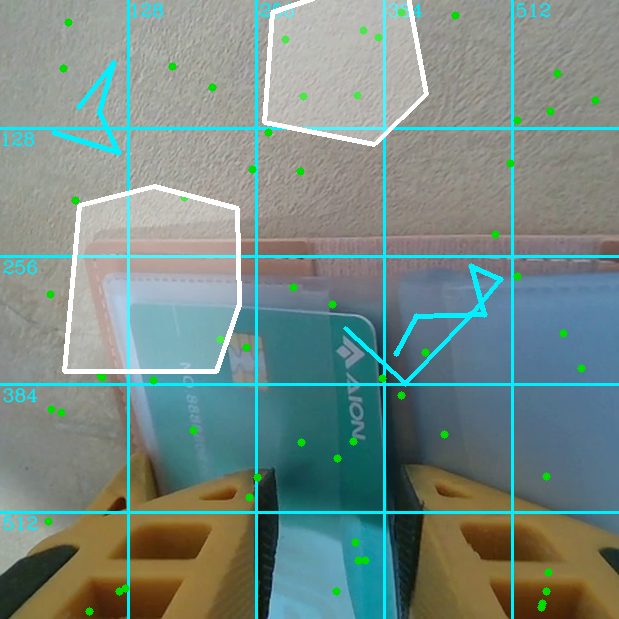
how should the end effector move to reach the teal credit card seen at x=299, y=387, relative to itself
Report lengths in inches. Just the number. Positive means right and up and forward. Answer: -0.3, +0.8, +0.2
